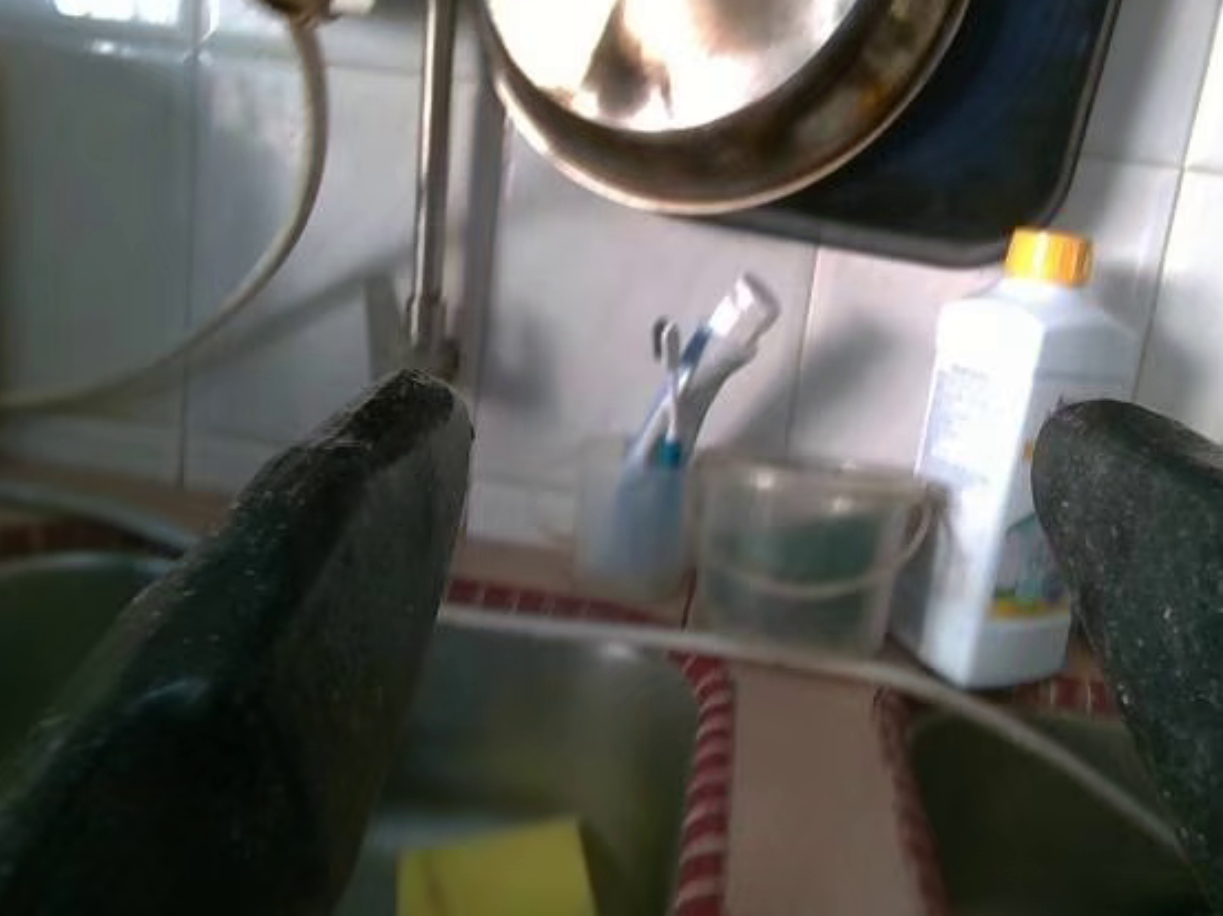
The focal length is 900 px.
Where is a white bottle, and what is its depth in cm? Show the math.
Location: (1029, 346)
Opposite edges: (983, 686), (1055, 234)
Size in pixels = sqrt((1055 - 983)^2 + (686 - 234)^2) = 458 px
True size: about 22.2 cm
Distance from the camera = focal length * true size / size in pixels = 900 * 22.2 / 458 = 43.6 cm
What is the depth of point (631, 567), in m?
0.482
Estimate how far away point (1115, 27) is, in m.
0.475
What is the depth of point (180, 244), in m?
0.540
